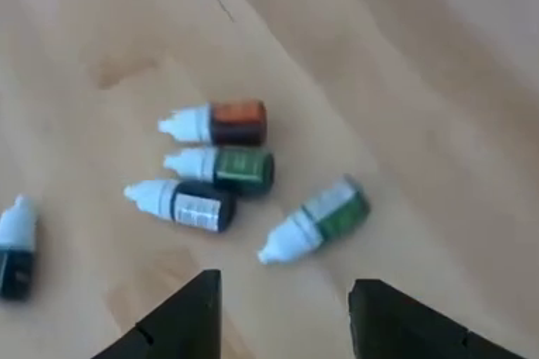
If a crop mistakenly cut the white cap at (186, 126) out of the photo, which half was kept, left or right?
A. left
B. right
B. right
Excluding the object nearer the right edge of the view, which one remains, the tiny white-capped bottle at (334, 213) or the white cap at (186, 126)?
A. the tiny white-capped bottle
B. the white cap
B. the white cap
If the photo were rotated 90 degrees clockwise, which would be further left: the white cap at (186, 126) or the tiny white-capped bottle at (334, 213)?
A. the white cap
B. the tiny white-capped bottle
B. the tiny white-capped bottle
